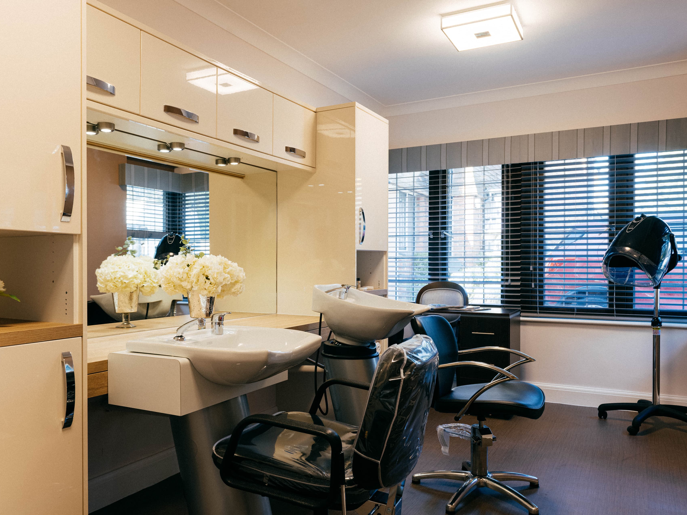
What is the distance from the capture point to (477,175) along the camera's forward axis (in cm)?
459

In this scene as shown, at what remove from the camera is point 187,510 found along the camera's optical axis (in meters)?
2.32

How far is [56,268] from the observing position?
153 centimetres

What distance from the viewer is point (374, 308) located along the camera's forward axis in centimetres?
225

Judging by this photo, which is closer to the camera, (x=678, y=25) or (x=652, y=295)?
(x=678, y=25)

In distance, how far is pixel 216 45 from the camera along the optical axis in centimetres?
300

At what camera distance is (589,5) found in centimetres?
297

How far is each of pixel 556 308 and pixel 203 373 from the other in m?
3.48

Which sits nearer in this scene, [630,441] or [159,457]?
[159,457]

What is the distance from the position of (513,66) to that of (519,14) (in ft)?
2.88

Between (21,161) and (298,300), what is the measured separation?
206 cm

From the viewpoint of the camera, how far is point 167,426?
2672 millimetres

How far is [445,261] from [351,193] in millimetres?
1819

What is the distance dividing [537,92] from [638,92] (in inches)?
29.4

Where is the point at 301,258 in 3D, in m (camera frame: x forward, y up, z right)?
(3.29, 0.00, -0.27)

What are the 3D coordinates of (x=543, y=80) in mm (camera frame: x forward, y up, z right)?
(4236, 1467, 1655)

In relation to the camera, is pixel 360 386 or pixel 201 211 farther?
pixel 201 211

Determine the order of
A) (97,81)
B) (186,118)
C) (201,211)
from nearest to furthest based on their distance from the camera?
(97,81) → (186,118) → (201,211)

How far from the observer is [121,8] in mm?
2413

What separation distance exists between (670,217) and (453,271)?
1.72 meters

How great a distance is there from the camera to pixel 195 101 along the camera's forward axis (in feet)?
7.60

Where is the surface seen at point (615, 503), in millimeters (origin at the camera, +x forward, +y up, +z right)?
(2407, -1156, 1274)

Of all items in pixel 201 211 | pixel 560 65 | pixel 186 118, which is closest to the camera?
pixel 186 118
